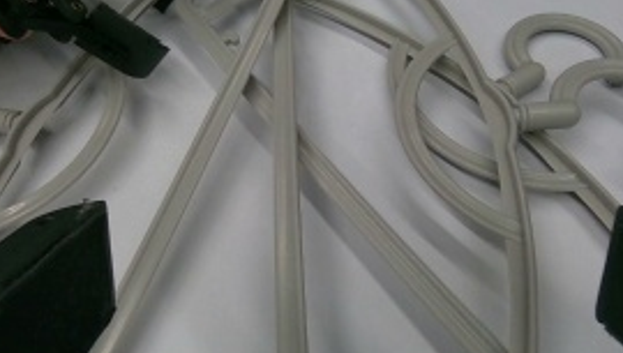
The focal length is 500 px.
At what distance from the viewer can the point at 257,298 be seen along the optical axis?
0.208m

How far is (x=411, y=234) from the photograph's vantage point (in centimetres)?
22.0

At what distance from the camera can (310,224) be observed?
0.741ft

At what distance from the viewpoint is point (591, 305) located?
7.79 inches

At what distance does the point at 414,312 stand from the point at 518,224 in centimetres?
5.5

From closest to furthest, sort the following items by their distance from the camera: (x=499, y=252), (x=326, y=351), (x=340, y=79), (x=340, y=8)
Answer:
(x=326, y=351), (x=499, y=252), (x=340, y=79), (x=340, y=8)

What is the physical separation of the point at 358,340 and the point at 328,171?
0.080m

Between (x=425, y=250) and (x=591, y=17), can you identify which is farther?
(x=591, y=17)

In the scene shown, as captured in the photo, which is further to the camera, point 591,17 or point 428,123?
point 591,17

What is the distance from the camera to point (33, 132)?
0.862 ft

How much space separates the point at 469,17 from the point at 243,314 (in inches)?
8.59

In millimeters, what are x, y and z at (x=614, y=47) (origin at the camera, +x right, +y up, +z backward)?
(165, 70, -274)

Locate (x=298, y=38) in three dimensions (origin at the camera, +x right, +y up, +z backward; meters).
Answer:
(-0.007, 0.082, -0.298)

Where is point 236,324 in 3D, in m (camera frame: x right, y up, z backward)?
(-0.030, -0.060, -0.201)

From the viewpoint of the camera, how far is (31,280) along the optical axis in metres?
0.069

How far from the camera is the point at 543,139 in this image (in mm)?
236

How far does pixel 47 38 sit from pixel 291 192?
0.201 meters

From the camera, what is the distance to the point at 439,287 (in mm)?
203

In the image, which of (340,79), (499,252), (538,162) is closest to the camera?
(499,252)

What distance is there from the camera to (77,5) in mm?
227

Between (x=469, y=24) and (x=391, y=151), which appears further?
(x=469, y=24)

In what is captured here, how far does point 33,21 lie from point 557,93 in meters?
0.243
